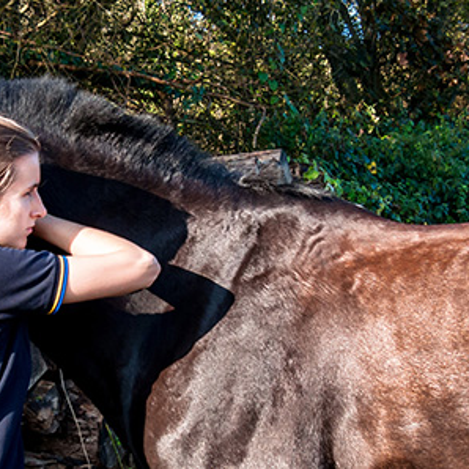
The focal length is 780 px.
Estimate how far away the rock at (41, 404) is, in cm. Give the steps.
Edges: (44, 379), (44, 435)
Real size ≈ 32.7 cm
Size in the image = 435 - 379 = 56 px
Distance = focal length × real size / size in the image = 780 × 32.7 / 56 = 455.5 cm
